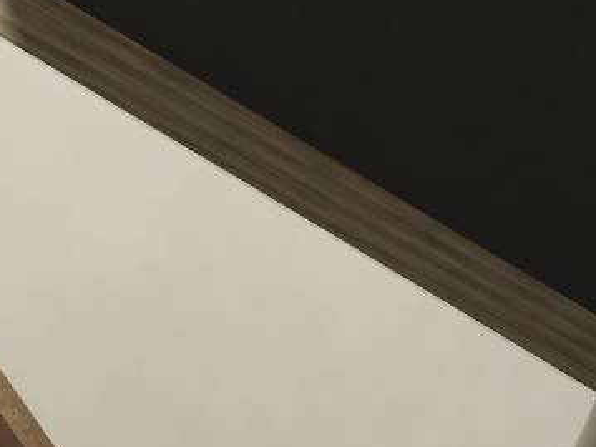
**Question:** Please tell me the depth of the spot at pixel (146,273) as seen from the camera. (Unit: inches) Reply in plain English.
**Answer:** About 33.0 inches.

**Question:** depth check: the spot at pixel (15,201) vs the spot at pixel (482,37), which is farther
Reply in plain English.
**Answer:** It's the spot at pixel (482,37).

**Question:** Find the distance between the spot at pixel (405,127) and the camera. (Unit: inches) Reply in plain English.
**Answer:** Close to 59.5 inches.

